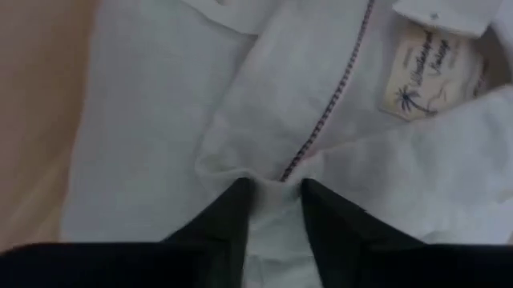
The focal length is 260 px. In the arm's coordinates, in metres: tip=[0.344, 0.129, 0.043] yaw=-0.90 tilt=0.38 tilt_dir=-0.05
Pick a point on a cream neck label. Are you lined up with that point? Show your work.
Cream neck label: pixel (423, 80)
Going straight down, the gripper lands at: (282, 191)
Error right in the picture ≈ 0.063 m
Error up in the picture ≈ 0.047 m
Picture right, in the arm's axes = (cos(yaw), sin(yaw)) = (cos(-0.90), sin(-0.90)) = (0.622, -0.783)
Picture up, in the arm's axes = (-sin(yaw), cos(yaw)) = (0.783, 0.622)
Move = error right × picture right + error up × picture up = 0.063 × (0.622, -0.783) + 0.047 × (0.783, 0.622) = (0.076, -0.020) m
New position = tip + move = (0.344, 0.129) + (0.076, -0.020) = (0.420, 0.109) m
Length of the move = √(0.076² + (-0.020)²) = 0.079 m
Lined up (within 0.02 m)? 0.079 ≥ 0.02, so no
